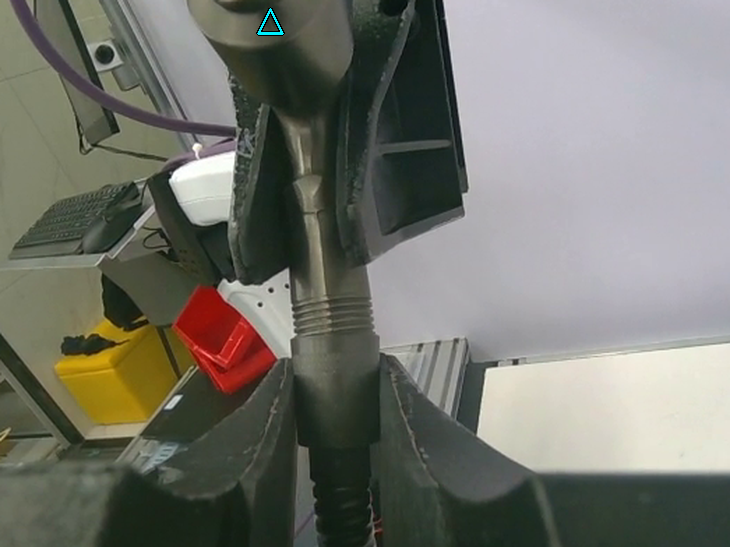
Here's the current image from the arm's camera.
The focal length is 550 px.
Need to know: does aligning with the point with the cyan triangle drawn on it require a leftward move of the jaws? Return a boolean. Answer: true
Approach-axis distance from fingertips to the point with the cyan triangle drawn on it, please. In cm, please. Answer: 1.9 cm from the fingertips.
